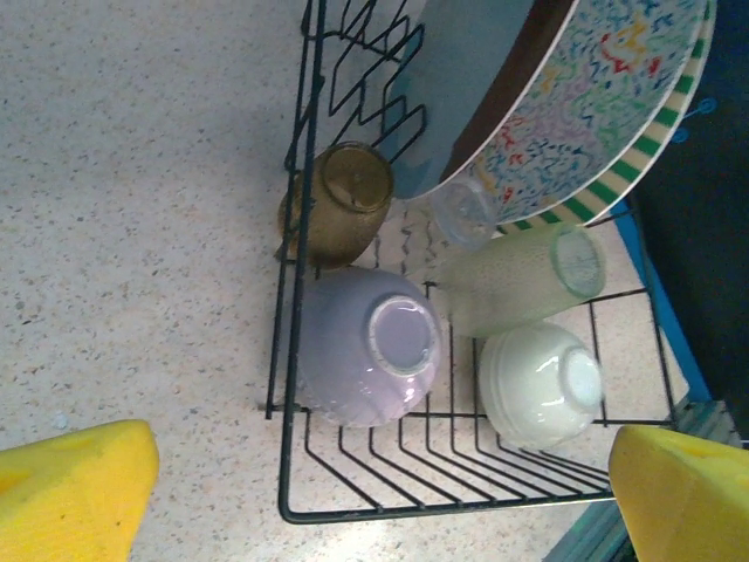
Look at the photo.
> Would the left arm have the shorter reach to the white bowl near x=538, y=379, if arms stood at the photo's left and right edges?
no
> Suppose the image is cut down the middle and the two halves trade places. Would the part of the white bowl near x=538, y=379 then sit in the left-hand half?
yes
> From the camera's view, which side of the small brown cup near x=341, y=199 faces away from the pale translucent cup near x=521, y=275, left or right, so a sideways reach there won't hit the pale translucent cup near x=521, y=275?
left
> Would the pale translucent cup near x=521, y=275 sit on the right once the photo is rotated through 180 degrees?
no
